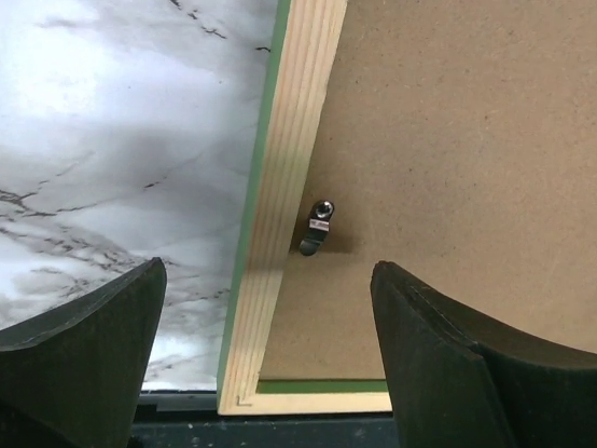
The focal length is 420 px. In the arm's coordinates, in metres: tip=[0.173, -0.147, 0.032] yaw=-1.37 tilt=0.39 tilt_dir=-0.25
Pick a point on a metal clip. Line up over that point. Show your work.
Metal clip: pixel (322, 211)
Where the gripper would land: (267, 258)
Offset right in the image ≈ 0.023 m
Offset up in the image ≈ 0.013 m
Image right, in the arm's axes = (cos(yaw), sin(yaw)) = (cos(-1.37), sin(-1.37)) = (0.199, -0.980)
Image up, in the arm's axes = (-sin(yaw), cos(yaw)) = (0.980, 0.199)
Move = offset right × image right + offset up × image up = 0.023 × (0.199, -0.980) + 0.013 × (0.980, 0.199) = (0.017, -0.020) m
Target = tip + move = (0.173, -0.147) + (0.017, -0.020) = (0.190, -0.167) m
Distance to move = √(0.017² + (-0.020)²) = 0.026 m
Lined up already (within 0.02 m)? 0.026 ≥ 0.02, so no
